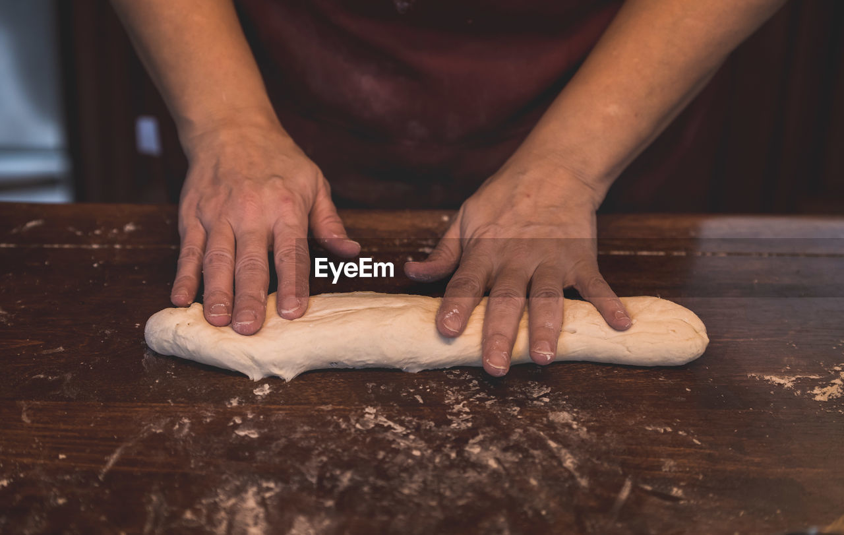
The object referred to as the elongated dough log seen at <415, 334> is roughly 45.0 cm long.
The elongated dough log seen at <415, 334> measures 5.8 cm across.
The distance from the camera to the elongated dough log seen at <415, 334> comes out to 65.8 cm.
